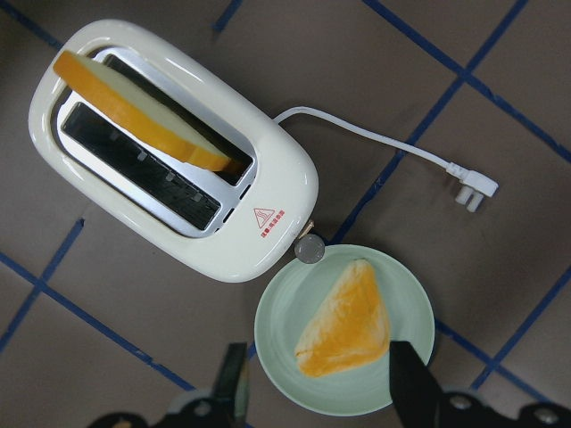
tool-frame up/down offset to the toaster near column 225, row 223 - 3.7 centimetres up
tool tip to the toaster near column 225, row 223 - 17.1 centimetres
